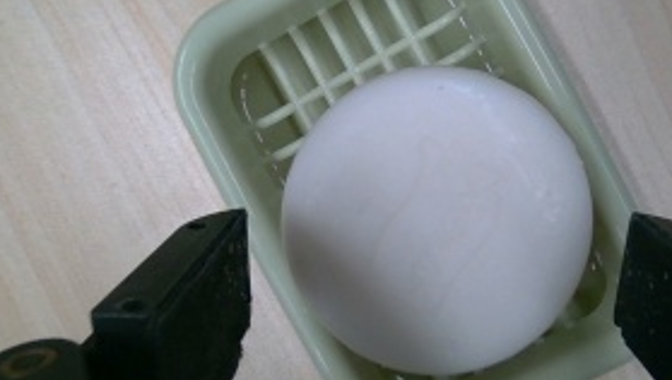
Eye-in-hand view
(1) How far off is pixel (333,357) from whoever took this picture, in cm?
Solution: Roughly 12.6 centimetres.
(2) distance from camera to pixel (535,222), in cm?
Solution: Roughly 10.1 centimetres.
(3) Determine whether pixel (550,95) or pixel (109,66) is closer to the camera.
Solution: Pixel (550,95).
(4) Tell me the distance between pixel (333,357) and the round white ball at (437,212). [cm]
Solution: Roughly 4.7 centimetres.
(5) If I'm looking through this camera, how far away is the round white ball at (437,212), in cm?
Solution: Roughly 10.3 centimetres.
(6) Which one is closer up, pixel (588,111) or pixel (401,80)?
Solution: Pixel (401,80).
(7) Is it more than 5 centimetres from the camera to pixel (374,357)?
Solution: Yes.
